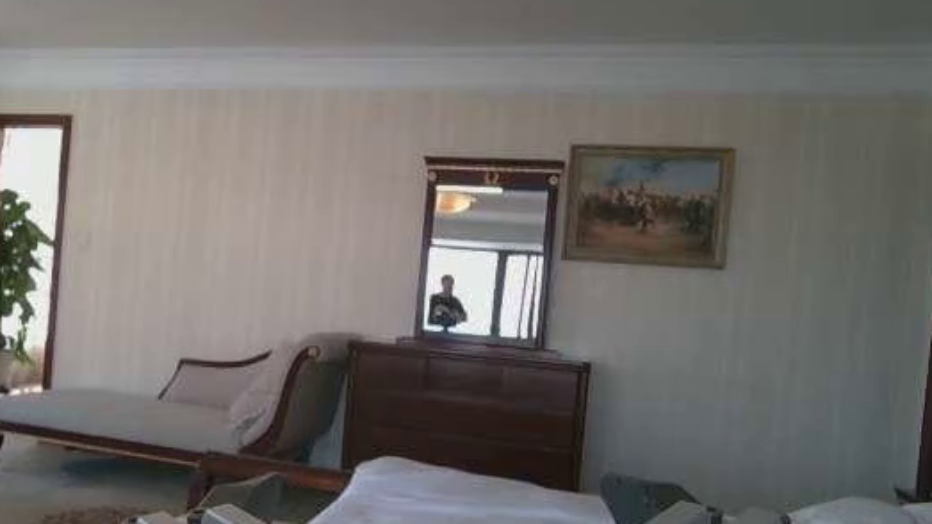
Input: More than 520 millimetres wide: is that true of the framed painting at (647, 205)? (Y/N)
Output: Y
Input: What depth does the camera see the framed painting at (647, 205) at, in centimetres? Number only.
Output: 355.8
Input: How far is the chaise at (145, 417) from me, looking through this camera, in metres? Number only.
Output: 3.538
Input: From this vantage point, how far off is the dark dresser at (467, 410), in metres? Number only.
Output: 3.303
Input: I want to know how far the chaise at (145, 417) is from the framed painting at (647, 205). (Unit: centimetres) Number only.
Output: 276.0
